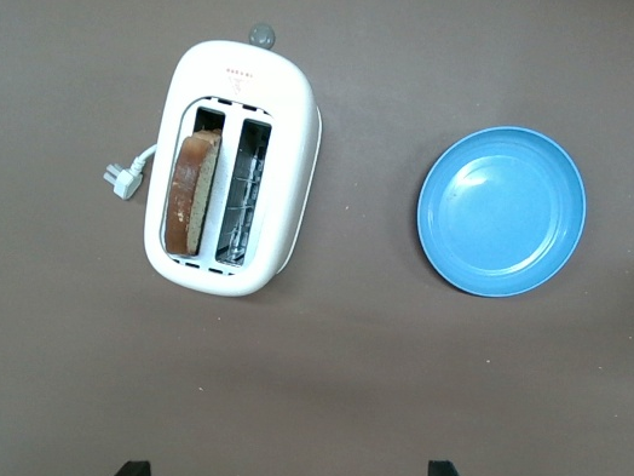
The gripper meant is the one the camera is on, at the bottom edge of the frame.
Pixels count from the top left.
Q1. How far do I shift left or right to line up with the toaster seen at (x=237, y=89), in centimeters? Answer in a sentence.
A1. The lateral move that lines the hand up with the toaster seen at (x=237, y=89) is 6.1 cm left.

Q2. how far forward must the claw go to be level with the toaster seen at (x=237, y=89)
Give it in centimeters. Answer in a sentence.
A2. Along the tool axis, the toaster seen at (x=237, y=89) sits beyond the tool tip by 25.2 cm.

